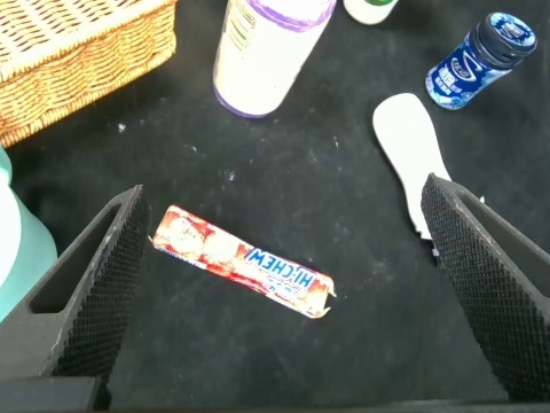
Along the camera's viewing axis, the Hi-Chew near <238, 258> is 24.8 cm out.
The range from the camera to the spot at pixel <24, 43> is 26.4 cm.
The range from the camera to the spot at pixel <393, 157> is 32.2 cm.
The range from the camera to the spot at pixel <229, 68> is 26.8 cm.
The distance from the Hi-Chew near <238, 258> to the spot at pixel <393, 157> is 16.5 cm.
Measured from the camera, the spot at pixel <187, 62> is 30.7 cm away.
A straight line from the spot at pixel <70, 235> to the spot at pixel <24, 43> would be 15.2 cm long.
